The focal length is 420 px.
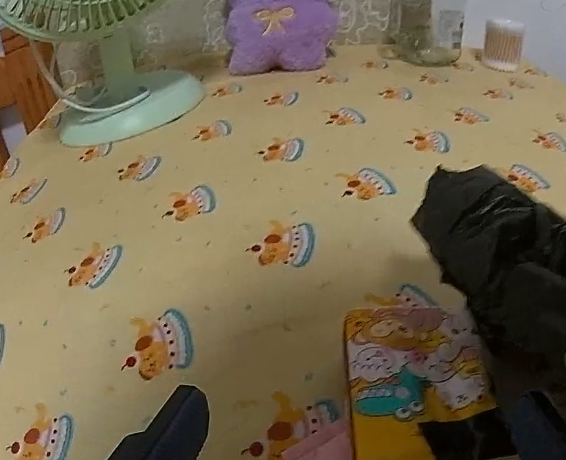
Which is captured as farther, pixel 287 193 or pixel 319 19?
pixel 319 19

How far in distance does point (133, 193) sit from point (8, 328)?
0.133 m

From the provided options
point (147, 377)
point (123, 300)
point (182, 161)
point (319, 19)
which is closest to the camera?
point (147, 377)

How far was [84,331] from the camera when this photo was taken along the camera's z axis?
0.653 ft

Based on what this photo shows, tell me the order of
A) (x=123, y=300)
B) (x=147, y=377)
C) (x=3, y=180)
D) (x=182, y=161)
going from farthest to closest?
(x=3, y=180), (x=182, y=161), (x=123, y=300), (x=147, y=377)

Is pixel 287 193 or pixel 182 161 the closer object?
pixel 287 193

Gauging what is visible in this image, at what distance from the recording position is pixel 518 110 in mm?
372

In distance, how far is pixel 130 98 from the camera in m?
0.414

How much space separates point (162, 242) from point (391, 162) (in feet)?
0.552

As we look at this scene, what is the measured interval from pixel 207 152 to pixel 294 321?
19.3 centimetres

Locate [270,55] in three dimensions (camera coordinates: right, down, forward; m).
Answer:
(-0.021, -0.212, 0.483)

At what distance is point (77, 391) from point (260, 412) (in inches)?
3.52

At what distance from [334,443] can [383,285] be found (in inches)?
3.49

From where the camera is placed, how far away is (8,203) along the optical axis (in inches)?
12.74

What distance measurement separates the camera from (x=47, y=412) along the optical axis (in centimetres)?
16.1

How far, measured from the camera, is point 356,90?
0.427m

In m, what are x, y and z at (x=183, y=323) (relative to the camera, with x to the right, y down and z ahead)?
(-0.049, 0.044, 0.197)

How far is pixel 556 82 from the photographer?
1.518 ft

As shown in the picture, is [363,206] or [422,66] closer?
[363,206]

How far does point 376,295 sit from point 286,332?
4.8 cm

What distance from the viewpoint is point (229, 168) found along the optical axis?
31.1cm

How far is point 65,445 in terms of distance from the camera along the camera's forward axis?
0.484ft

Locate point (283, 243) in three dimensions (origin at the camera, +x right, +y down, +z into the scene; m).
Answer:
(0.000, 0.007, 0.235)
